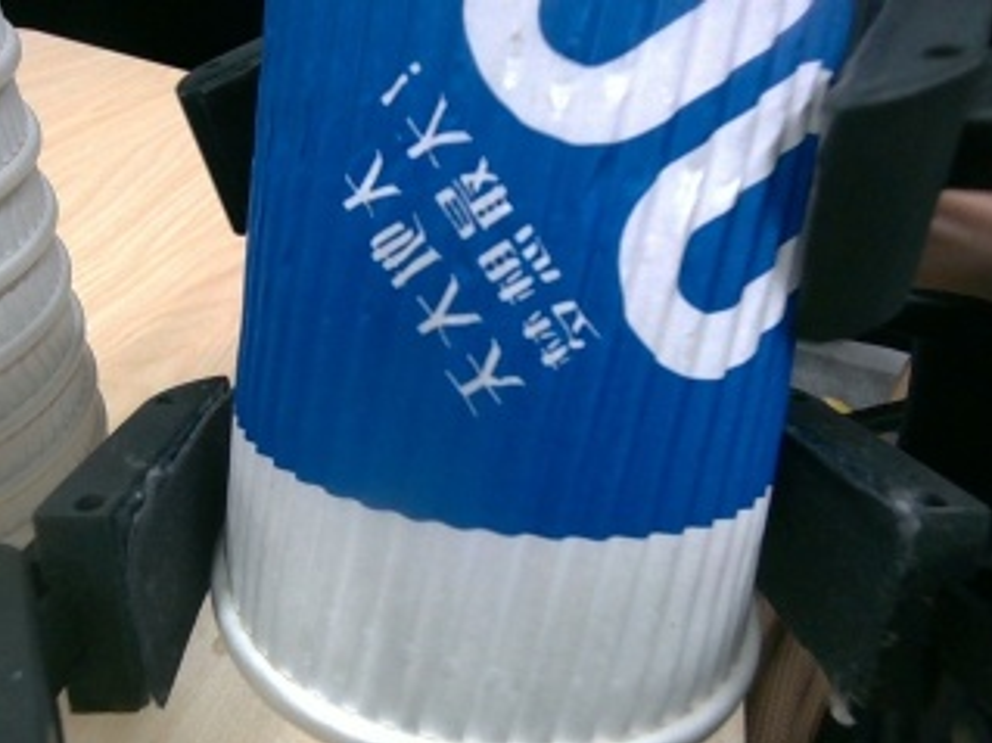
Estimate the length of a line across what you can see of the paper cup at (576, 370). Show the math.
Actual size ~ 5.2 cm
Endpoints: (244, 340), (786, 389)
Apparent size = sqrt((786 - 244)**2 + (389 - 340)**2) = 544 px
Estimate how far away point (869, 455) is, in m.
0.072
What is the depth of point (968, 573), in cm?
6.3
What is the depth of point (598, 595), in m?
0.062
